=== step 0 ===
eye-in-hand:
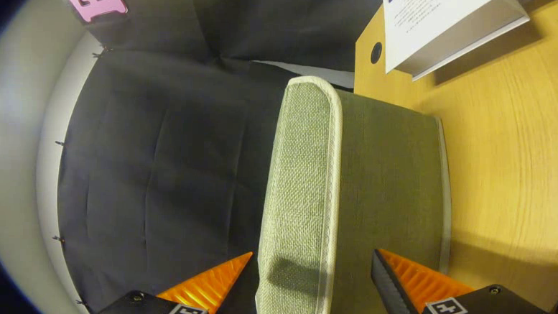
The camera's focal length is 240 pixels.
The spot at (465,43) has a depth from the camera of 0.129 metres.
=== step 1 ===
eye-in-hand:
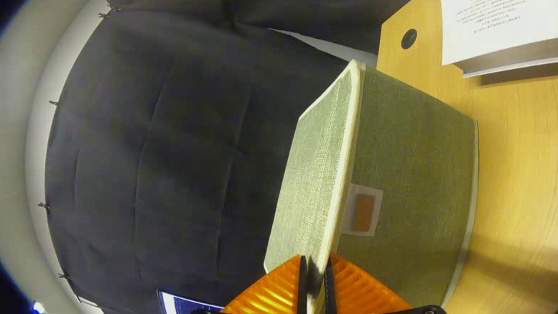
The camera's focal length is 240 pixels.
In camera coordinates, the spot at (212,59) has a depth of 0.859 metres.
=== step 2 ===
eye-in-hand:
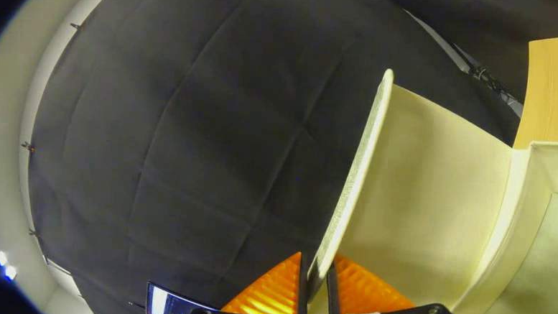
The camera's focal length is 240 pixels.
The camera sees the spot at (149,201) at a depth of 0.690 metres.
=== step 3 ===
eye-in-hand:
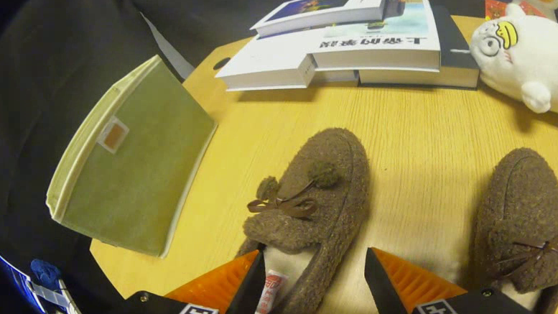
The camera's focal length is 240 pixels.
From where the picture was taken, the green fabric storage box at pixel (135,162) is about 0.262 metres away.
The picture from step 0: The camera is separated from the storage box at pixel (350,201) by 0.177 metres.
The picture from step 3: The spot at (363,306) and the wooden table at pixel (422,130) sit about 0.215 metres from each other.
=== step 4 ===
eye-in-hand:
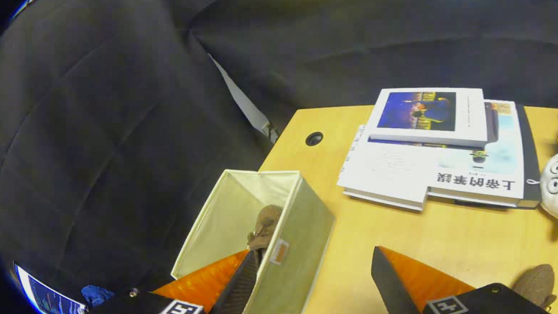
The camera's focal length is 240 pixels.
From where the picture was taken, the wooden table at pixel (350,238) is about 0.402 metres away.
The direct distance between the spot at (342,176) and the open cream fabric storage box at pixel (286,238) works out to 0.180 metres.
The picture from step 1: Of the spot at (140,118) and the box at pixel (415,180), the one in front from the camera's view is the box at pixel (415,180).
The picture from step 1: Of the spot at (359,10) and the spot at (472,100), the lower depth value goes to the spot at (472,100).
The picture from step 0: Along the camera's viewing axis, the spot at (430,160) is 0.205 metres out.
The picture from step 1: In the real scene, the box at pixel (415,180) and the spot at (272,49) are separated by 0.884 metres, point to point.
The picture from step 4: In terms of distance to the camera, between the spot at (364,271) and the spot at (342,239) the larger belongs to the spot at (342,239).
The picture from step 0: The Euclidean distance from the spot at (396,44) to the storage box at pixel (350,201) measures 0.200 metres.
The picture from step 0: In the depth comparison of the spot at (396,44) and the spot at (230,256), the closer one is the spot at (396,44).
